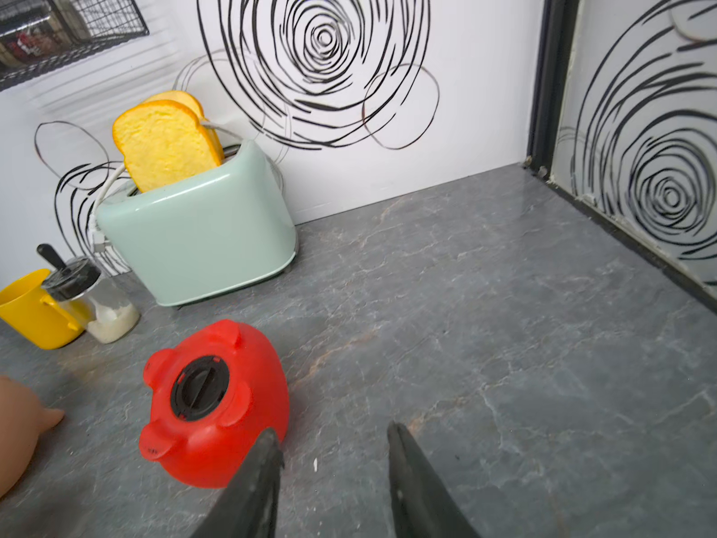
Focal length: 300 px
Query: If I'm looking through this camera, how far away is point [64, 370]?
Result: 394 mm
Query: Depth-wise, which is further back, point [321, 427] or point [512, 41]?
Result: point [512, 41]
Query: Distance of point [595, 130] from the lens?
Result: 428 mm
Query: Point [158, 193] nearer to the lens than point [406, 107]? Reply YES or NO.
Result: YES
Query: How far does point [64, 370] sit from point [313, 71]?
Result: 548 mm
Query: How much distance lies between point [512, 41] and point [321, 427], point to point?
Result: 536 mm
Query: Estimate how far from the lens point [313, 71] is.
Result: 454 mm
